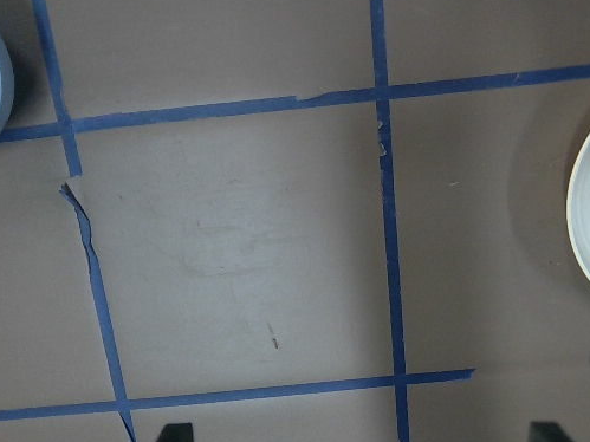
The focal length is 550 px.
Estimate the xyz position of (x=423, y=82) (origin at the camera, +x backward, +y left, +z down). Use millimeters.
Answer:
(-408, -96, -103)

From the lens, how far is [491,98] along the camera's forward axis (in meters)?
0.409

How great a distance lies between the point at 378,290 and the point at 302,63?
0.187 metres

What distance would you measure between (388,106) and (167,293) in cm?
23.0

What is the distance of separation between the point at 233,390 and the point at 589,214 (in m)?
0.322

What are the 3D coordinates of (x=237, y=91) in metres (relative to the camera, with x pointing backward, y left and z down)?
(-0.414, 0.043, -0.096)

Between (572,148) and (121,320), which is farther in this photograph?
(121,320)

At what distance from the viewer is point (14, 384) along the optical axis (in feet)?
1.553

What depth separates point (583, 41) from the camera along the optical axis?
0.398 m

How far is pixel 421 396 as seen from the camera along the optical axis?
464mm

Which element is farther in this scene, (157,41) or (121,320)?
(121,320)

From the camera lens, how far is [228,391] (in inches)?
18.46

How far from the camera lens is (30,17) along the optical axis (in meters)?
0.407

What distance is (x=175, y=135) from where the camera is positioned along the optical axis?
42.3 cm

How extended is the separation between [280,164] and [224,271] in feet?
0.322

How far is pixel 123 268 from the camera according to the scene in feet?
1.468

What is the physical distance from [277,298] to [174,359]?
0.104 meters

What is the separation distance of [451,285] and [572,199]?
112 mm

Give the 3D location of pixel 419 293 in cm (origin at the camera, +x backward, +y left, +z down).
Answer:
(-44.4, -10.2, 6.0)

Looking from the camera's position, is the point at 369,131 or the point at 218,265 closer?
the point at 369,131

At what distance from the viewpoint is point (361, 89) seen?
410 mm
